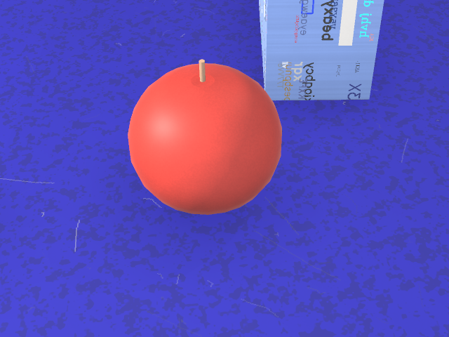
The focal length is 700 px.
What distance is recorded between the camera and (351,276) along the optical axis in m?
0.310

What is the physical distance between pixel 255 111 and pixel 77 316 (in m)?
0.116

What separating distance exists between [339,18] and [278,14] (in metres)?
0.033

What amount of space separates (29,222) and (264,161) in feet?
0.395

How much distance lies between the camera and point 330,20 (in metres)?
0.372

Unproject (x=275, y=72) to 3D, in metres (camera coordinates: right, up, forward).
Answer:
(0.029, 0.054, 0.394)

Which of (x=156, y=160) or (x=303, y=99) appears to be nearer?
(x=156, y=160)

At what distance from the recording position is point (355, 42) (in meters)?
0.381

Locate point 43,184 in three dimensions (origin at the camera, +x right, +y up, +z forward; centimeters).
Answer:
(-9.3, -0.8, 35.8)

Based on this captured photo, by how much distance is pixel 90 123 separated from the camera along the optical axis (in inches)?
15.58

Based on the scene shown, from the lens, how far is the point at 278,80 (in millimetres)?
398

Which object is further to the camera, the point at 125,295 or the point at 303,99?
the point at 303,99

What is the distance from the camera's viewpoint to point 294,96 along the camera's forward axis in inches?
15.96

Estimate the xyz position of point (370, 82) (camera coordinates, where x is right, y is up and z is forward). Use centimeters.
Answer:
(8.3, 4.9, 39.9)

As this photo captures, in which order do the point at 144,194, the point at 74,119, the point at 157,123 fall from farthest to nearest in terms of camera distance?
the point at 74,119, the point at 144,194, the point at 157,123

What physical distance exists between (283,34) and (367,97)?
2.59 inches

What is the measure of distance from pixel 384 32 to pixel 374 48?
86mm

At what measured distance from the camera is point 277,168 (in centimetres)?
36.4

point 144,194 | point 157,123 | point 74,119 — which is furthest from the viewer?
point 74,119

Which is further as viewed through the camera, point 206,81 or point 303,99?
point 303,99

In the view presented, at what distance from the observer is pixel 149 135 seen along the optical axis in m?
0.304

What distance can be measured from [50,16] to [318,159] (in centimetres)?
23.1

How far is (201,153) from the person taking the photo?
0.295m
